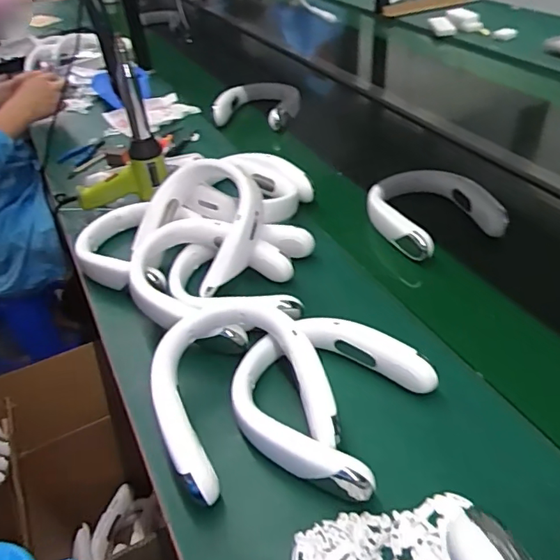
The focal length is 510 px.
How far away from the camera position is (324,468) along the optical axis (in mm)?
496

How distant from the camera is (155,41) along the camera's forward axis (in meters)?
1.892

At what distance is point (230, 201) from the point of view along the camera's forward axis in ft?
2.615

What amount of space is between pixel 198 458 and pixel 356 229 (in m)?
0.535

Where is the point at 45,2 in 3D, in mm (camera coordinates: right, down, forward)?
(-844, -998, 1825)

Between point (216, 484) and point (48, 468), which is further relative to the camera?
point (48, 468)

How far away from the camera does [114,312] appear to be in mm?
742

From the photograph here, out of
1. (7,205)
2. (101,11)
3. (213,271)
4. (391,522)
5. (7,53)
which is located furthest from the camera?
(7,53)

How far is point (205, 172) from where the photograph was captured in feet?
2.552

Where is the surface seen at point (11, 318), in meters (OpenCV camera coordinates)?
(-0.750, 0.106, 1.422)

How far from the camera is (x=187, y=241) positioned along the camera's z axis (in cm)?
76.6

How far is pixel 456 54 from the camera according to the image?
1699 mm

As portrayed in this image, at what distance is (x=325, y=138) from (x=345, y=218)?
4.044 ft

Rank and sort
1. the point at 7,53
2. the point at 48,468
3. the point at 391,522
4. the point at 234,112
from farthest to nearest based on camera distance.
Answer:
the point at 7,53
the point at 234,112
the point at 48,468
the point at 391,522

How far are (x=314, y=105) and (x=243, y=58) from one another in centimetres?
33.1

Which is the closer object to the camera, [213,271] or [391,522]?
[391,522]

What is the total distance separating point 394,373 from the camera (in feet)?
2.019

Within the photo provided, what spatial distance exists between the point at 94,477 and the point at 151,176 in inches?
26.58

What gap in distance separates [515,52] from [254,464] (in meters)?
1.562

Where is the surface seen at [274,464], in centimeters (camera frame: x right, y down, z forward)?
(-0.6, 19.9, 55.0)

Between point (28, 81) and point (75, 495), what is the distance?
86.8 cm

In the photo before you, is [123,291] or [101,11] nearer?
[123,291]

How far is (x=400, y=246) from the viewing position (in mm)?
838
